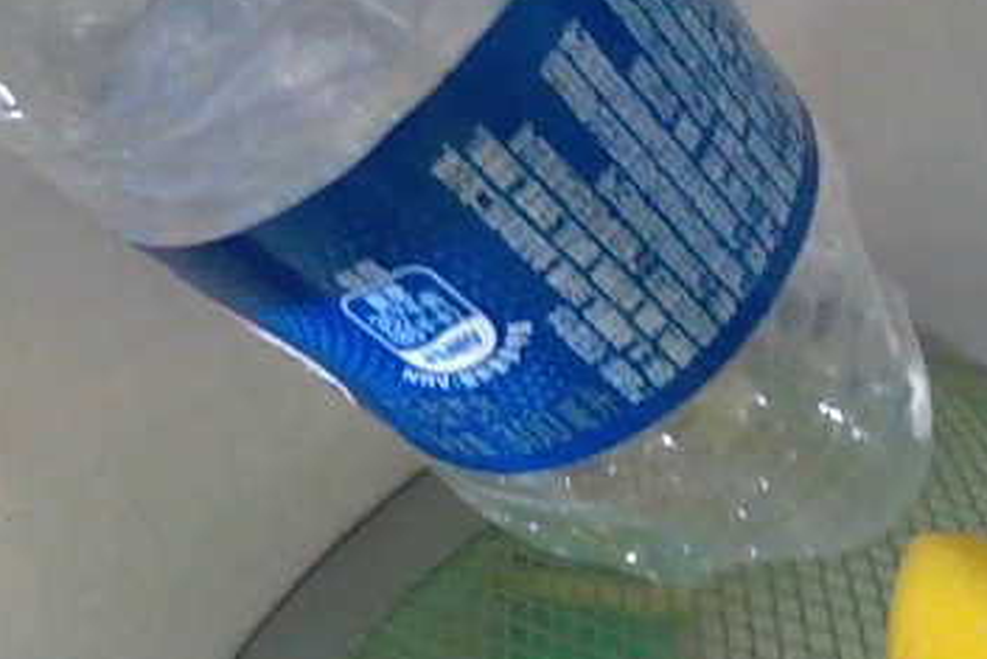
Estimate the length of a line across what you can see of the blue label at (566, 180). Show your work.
Real size ≈ 4.8 cm
Edges: (351, 395), (737, 11)
Size in pixels = √((737 − 351)² + (395 − 11)²) = 544 px
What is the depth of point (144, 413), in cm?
14.7
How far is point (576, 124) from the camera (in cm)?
8.1
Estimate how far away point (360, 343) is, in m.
0.090
